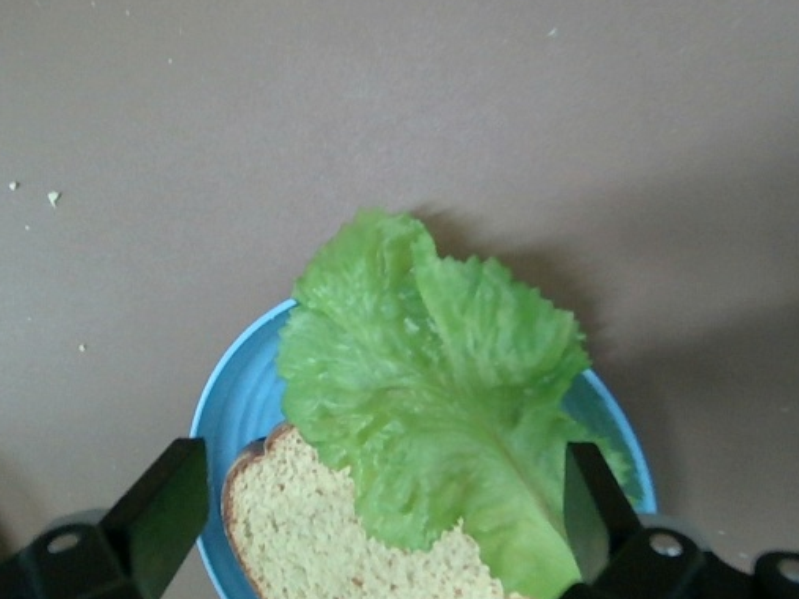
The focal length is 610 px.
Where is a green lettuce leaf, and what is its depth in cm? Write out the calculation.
Position in the image: (426, 366)
Edge pixels: (393, 544), (502, 264)
Size in pixels = sqrt((502 - 393)^2 + (544 - 264)^2) = 300 px
Physical size: about 10.6 cm
Depth = focal length * physical size / size in pixels = 610 * 10.6 / 300 = 21.6 cm
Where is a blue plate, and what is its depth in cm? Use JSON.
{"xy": [237, 413], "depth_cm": 26.4}
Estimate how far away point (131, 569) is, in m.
0.112
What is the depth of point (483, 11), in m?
0.239
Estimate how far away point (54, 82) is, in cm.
28.9
